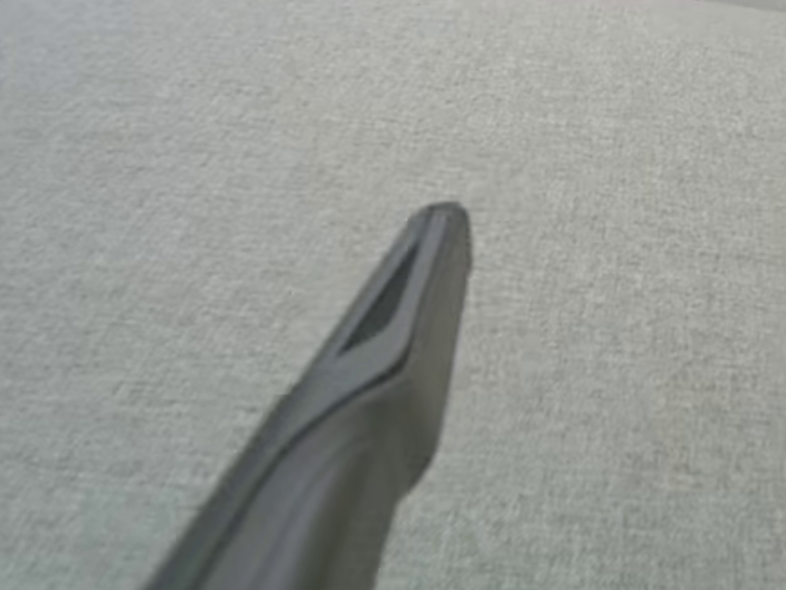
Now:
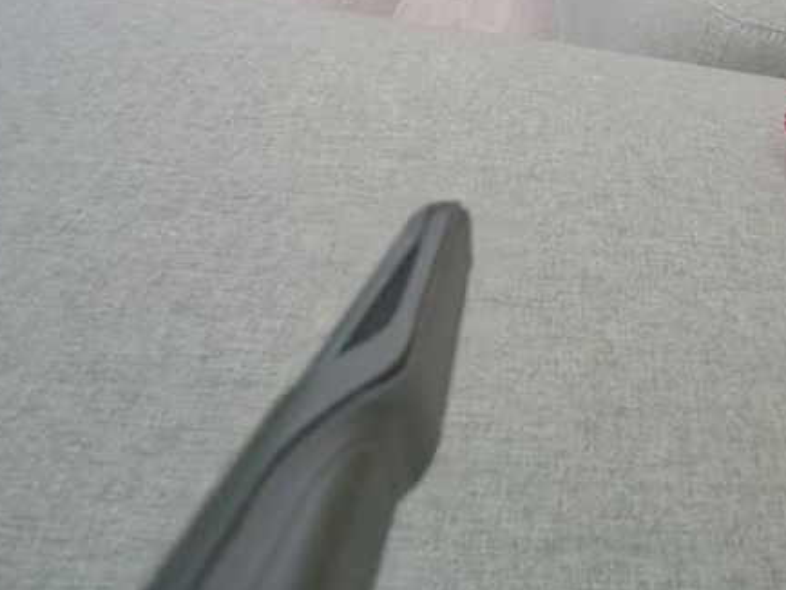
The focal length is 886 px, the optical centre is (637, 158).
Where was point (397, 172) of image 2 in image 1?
[622, 131]
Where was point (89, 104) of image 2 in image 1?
[326, 66]
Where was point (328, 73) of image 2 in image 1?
[537, 36]
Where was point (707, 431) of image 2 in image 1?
out of view
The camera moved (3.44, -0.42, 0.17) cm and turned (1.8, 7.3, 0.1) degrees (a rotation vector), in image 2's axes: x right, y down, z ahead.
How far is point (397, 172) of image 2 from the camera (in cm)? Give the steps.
Match in image 1: (622, 131)
Lens distortion: small
With the camera's turn undone = (622, 131) rotated by (-1.8, -7.3, -0.1) degrees = (508, 159)
Parallax in x = 508 − 397 = 111 px
Pixels from centre = 508 − 637 = -129 px
Depth = (focal length × move right − pixels from centre × move ahead) ÷ parallax = (886 × 3.44 − (-129) × 0.17) ÷ 111 = (3047.84 − (-21.93)) ÷ 111 = 3069.77 ÷ 111 = 27.7 cm
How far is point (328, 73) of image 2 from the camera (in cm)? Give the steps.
Match in image 1: (537, 36)
Lens distortion: small
With the camera's turn undone = (537, 36) rotated by (-1.8, -7.3, -0.1) degrees = (421, 62)
Parallax in x = 421 − 328 = 93 px
Pixels from centre = 421 − 637 = -216 px
Depth = (focal length × move right − pixels from centre × move ahead) ÷ parallax = (886 × 3.44 − (-216) × 0.17) ÷ 93 = (3047.84 − (-36.72)) ÷ 93 = 3084.56 ÷ 93 = 33.2 cm
